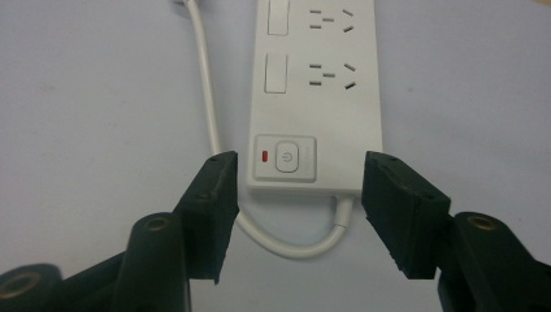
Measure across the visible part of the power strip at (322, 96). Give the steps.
Real size ~ 8.1 cm
Edge pixels: (253, 95), (379, 98)
Size in the image = sqrt((379 - 253)**2 + (98 - 95)**2) = 126 px
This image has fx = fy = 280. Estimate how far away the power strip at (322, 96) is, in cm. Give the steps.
Depth = focal length * real size / size in the image = 280 * 8.1 / 126 = 18.0 cm
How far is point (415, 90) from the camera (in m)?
0.21
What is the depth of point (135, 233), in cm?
6.5
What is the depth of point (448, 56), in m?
0.22
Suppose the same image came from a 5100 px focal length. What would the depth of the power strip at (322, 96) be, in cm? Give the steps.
Depth = focal length * real size / size in the image = 5100 * 8.1 / 126 = 327.9 cm
